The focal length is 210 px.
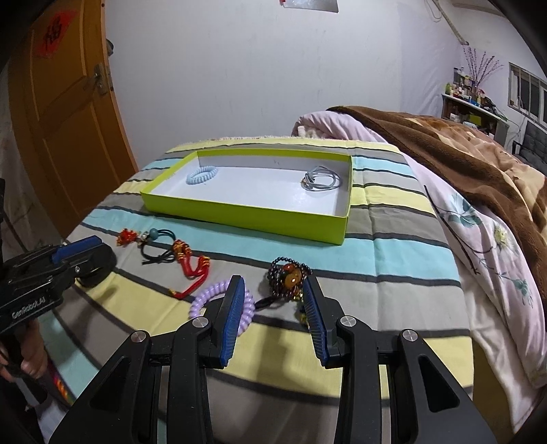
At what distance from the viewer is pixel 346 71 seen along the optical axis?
108.9cm

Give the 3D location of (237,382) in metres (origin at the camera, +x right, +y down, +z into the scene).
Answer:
(-0.023, 0.102, 0.111)

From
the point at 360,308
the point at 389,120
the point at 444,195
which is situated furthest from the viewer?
the point at 389,120

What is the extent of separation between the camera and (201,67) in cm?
92.5

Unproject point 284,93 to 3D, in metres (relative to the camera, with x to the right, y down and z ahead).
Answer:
(0.084, -0.872, 1.146)

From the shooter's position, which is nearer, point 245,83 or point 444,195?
point 444,195

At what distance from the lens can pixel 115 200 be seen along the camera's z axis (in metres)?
0.32

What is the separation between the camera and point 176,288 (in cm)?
17.5

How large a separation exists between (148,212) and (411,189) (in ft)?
1.27

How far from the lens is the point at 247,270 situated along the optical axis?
0.604ft

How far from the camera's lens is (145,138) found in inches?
44.00

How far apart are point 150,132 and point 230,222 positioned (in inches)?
51.72

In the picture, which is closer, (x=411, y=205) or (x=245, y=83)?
(x=411, y=205)

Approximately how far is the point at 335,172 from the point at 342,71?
1341mm

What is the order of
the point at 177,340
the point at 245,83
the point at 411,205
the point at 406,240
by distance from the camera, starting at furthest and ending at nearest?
1. the point at 245,83
2. the point at 411,205
3. the point at 406,240
4. the point at 177,340

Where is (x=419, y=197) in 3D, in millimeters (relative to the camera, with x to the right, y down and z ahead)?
(203, -44, 236)

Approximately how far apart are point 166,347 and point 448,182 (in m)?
0.57

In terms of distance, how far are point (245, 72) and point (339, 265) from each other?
1304 millimetres

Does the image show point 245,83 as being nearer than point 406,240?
No

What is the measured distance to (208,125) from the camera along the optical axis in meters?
1.18

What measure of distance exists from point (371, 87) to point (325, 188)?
1523mm

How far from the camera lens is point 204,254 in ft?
0.67

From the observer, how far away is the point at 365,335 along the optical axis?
2.60 inches
